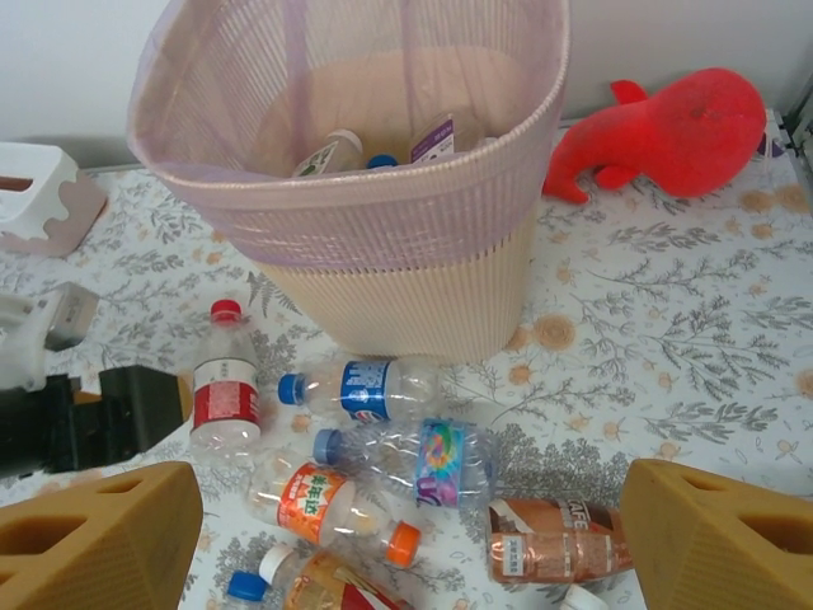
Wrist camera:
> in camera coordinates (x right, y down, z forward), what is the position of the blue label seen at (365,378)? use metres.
(-0.038, 0.066, 0.450)
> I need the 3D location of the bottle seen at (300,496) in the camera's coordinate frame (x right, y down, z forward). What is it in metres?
(-0.088, 0.157, 0.407)
